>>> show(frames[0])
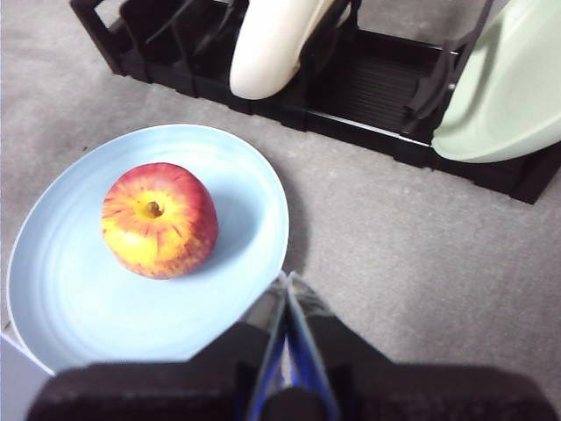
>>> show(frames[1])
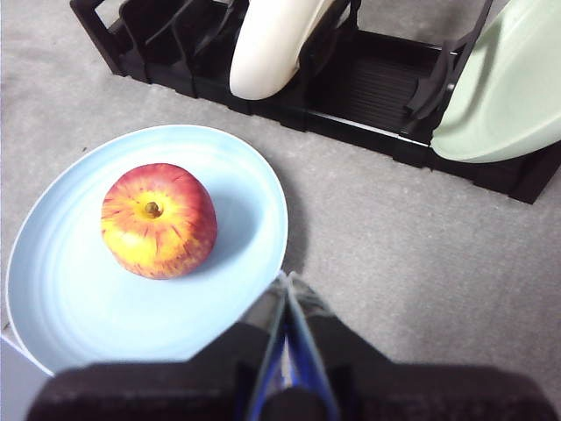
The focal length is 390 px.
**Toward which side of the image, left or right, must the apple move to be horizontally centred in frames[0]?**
Right

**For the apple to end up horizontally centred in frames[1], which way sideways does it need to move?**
Right

